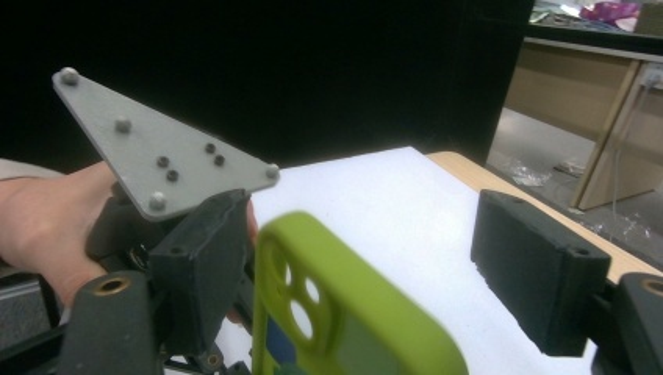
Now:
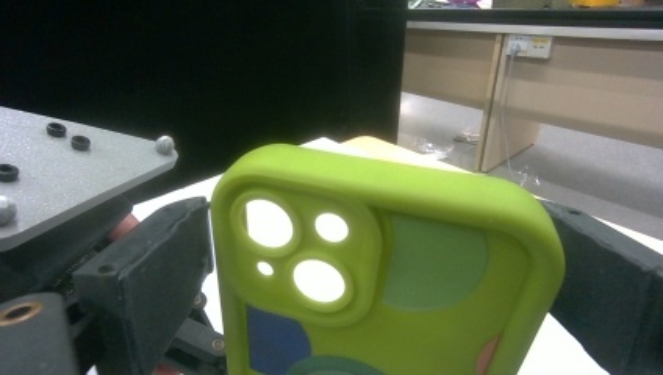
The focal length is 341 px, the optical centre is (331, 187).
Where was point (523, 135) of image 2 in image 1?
[641, 177]
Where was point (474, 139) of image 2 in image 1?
[578, 172]
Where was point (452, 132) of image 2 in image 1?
[554, 158]
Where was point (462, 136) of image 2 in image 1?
[564, 166]
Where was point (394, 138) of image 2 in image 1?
[484, 156]
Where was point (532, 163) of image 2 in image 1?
[646, 211]
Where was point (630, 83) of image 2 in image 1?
out of view
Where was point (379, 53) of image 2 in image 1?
[486, 66]
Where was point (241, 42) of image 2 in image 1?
[351, 41]
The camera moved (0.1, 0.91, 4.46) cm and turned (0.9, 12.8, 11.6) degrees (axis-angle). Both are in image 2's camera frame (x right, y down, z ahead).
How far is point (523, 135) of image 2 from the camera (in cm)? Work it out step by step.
Match in image 1: (641, 177)
Lens distortion: small
Without the rotation = (641, 177) rotated by (-0.9, -12.8, -11.6) degrees = (518, 138)
Parallax in x = 518 - 523 = -5 px, too small to triangulate
Estimated depth ≈ 186.3 cm
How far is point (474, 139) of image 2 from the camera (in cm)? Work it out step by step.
Match in image 1: (578, 172)
Lens distortion: small
Without the rotation = (578, 172) rotated by (-0.9, -12.8, -11.6) degrees = (470, 142)
Parallax in x = 470 - 474 = -4 px, too small to triangulate
Estimated depth ≈ 211.0 cm
